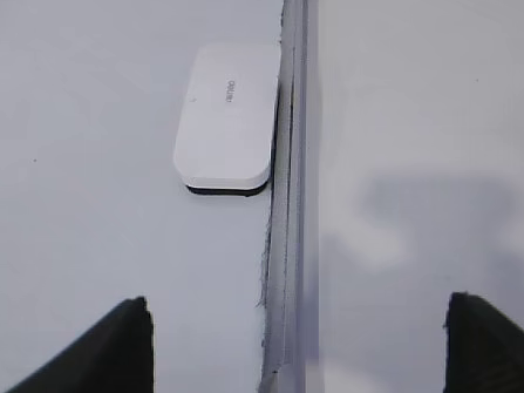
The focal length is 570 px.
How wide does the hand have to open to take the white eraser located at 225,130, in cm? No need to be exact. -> Somewhere near 6 cm.
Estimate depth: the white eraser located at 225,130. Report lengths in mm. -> It's 373 mm away.
